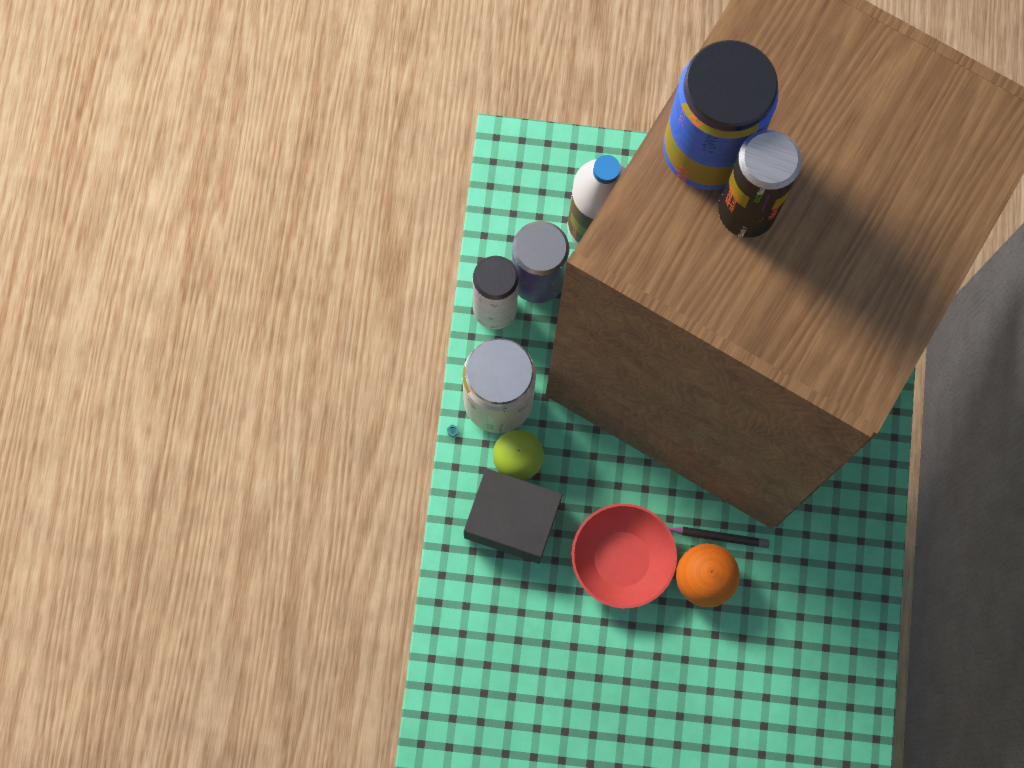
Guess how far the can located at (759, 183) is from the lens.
4.6 feet
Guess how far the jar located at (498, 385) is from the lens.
6.2 feet
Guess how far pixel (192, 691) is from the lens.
8.6 feet
